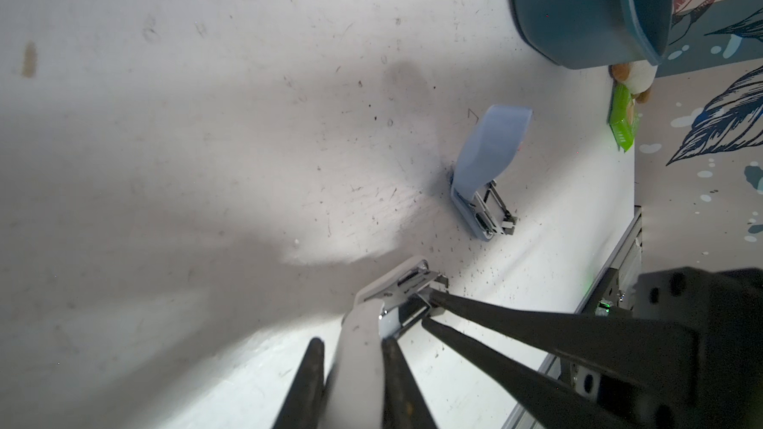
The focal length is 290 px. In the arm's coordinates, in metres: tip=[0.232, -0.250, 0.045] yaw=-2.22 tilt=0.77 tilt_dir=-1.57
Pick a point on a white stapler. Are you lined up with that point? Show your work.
White stapler: at (357, 362)
Where the gripper would land, going straight down: (299, 314)
Error right in the image ≈ -0.008 m, after correcting for the viewing angle (in raw pixels, the point is right of the landing spot)
Error up in the image ≈ 0.008 m, after correcting for the viewing angle (in raw pixels, the point is below the landing spot)
Image right, in the arm's axes = (cos(yaw), sin(yaw)) = (cos(-2.22), sin(-2.22)) = (-0.605, -0.797)
Image up, in the arm's axes = (-sin(yaw), cos(yaw)) = (0.797, -0.605)
Move = error right * image right + error up * image up = -0.008 * (-0.605, -0.797) + 0.008 * (0.797, -0.605) = (0.011, 0.002) m
Goal = tip + move = (0.232, -0.250) + (0.011, 0.002) = (0.243, -0.248) m
Length of the move = sqrt(0.011^2 + 0.002^2) = 0.011 m
Lined up (within 0.02 m)? 0.011 < 0.02, so yes
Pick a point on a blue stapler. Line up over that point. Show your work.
Blue stapler: at (488, 159)
Where the gripper would land, going straight down: (299, 314)
Error right in the image ≈ 0.069 m
Error up in the image ≈ 0.061 m
Image right, in the arm's axes = (cos(yaw), sin(yaw)) = (cos(-2.22), sin(-2.22)) = (-0.605, -0.797)
Image up, in the arm's axes = (-sin(yaw), cos(yaw)) = (0.797, -0.605)
Move = error right * image right + error up * image up = 0.069 * (-0.605, -0.797) + 0.061 * (0.797, -0.605) = (0.007, -0.092) m
Goal = tip + move = (0.232, -0.250) + (0.007, -0.092) = (0.239, -0.342) m
Length of the move = sqrt(0.007^2 + (-0.092)^2) = 0.092 m
Lined up before moving (within 0.02 m)? 0.092 >= 0.02, so no
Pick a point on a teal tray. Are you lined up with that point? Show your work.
Teal tray: at (586, 3)
Where the gripper would land, going straight down: (299, 314)
Error right in the image ≈ 0.170 m
Error up in the image ≈ 0.154 m
Image right, in the arm's axes = (cos(yaw), sin(yaw)) = (cos(-2.22), sin(-2.22)) = (-0.605, -0.797)
Image up, in the arm's axes = (-sin(yaw), cos(yaw)) = (0.797, -0.605)
Move = error right * image right + error up * image up = 0.170 * (-0.605, -0.797) + 0.154 * (0.797, -0.605) = (0.020, -0.229) m
Goal = tip + move = (0.232, -0.250) + (0.020, -0.229) = (0.252, -0.479) m
Length of the move = sqrt(0.020^2 + (-0.229)^2) = 0.230 m
Lined up (within 0.02 m)? 0.230 >= 0.02, so no
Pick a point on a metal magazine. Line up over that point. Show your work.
Metal magazine: at (409, 295)
Where the gripper would land, going straight down: (299, 314)
Error right in the image ≈ 0.047 m
Error up in the image ≈ 0.002 m
Image right, in the arm's axes = (cos(yaw), sin(yaw)) = (cos(-2.22), sin(-2.22)) = (-0.605, -0.797)
Image up, in the arm's axes = (-sin(yaw), cos(yaw)) = (0.797, -0.605)
Move = error right * image right + error up * image up = 0.047 * (-0.605, -0.797) + 0.002 * (0.797, -0.605) = (-0.027, -0.039) m
Goal = tip + move = (0.232, -0.250) + (-0.027, -0.039) = (0.205, -0.289) m
Length of the move = sqrt((-0.027)^2 + (-0.039)^2) = 0.047 m
Lined up before moving (within 0.02 m)? 0.047 >= 0.02, so no
